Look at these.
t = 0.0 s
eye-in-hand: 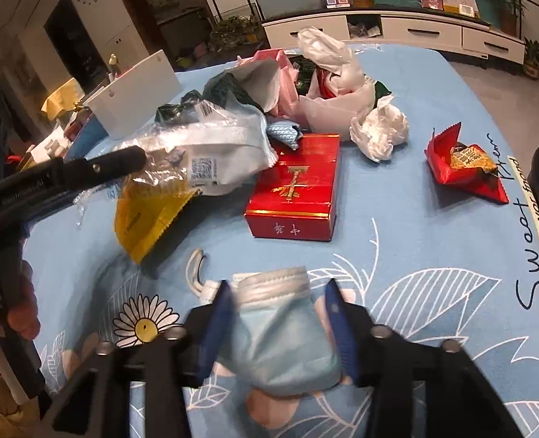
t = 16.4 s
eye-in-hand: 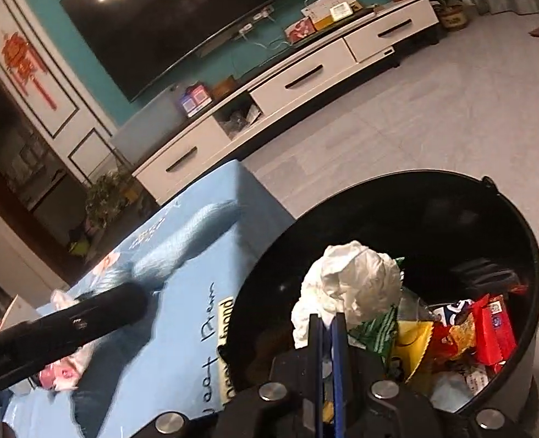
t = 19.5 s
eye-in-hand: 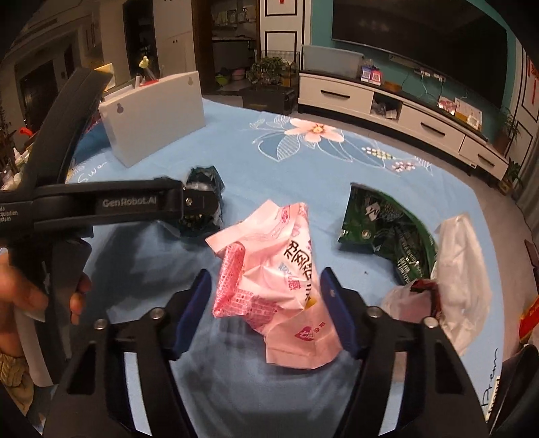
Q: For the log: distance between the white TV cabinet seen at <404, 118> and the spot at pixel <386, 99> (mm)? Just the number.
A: 207
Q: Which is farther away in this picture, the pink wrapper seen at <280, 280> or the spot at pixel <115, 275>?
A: spot at pixel <115, 275>
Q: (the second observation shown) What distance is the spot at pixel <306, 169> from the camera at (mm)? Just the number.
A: 1420
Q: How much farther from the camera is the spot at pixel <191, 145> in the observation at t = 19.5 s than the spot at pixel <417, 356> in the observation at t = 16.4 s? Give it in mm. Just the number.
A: 116
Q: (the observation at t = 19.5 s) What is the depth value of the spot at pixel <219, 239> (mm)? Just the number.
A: 134
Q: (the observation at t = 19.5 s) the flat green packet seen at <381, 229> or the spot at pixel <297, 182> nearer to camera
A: flat green packet seen at <381, 229>
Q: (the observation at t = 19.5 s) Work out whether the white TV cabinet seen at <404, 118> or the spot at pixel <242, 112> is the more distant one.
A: white TV cabinet seen at <404, 118>
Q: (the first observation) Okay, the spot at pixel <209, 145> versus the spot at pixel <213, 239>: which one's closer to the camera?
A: spot at pixel <209, 145>
